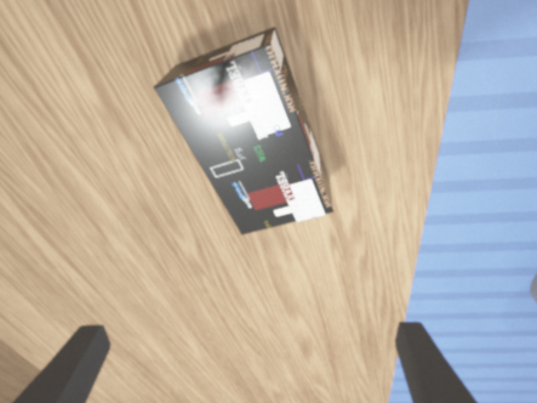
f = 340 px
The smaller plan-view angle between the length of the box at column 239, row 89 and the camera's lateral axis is 68°.
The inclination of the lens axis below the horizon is 51°.
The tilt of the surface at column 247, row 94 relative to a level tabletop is 0°.
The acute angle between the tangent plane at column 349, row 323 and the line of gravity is 90°.
